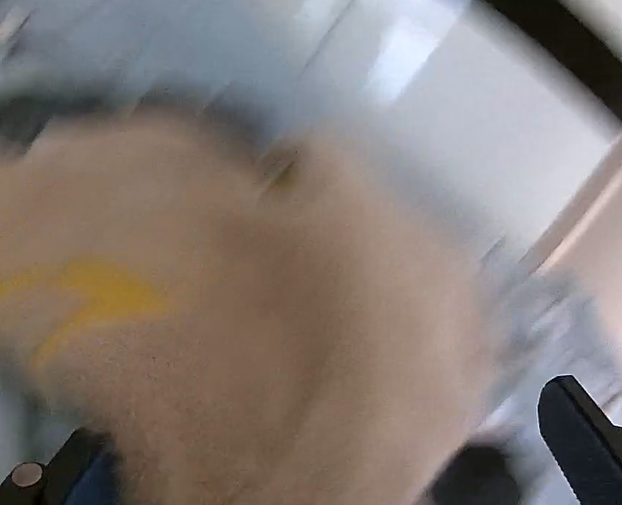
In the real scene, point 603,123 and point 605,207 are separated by 1.4 m, point to point.
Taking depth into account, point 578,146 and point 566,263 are 1.4 m apart.
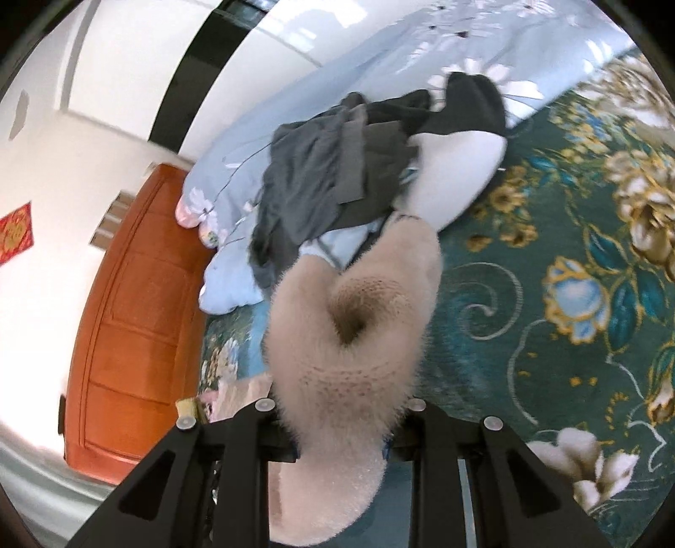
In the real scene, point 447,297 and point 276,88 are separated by 1.4 m, point to point.
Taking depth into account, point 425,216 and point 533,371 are 0.2 m apart.
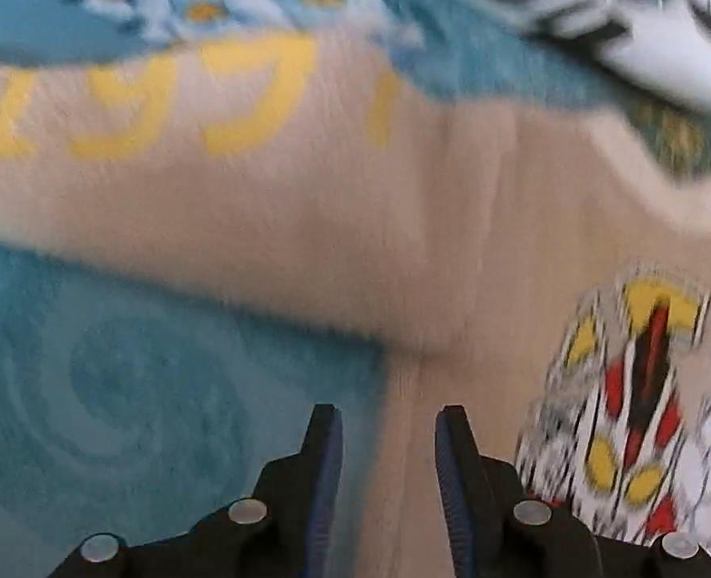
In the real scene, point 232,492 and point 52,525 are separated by 0.1 m, point to point.
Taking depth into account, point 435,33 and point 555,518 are 0.3 m apart.
